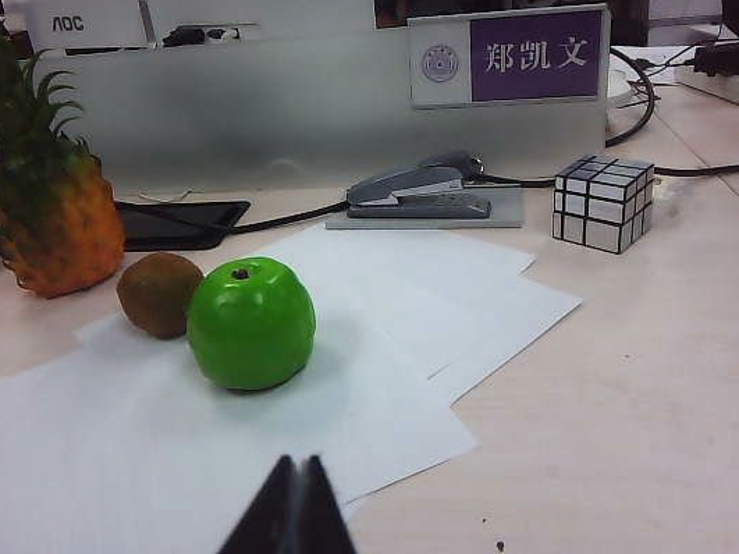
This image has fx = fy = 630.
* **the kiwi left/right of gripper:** left
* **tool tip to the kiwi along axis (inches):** 11.1
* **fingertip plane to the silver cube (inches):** 14.5
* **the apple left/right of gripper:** left
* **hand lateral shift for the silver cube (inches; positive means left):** -7.6
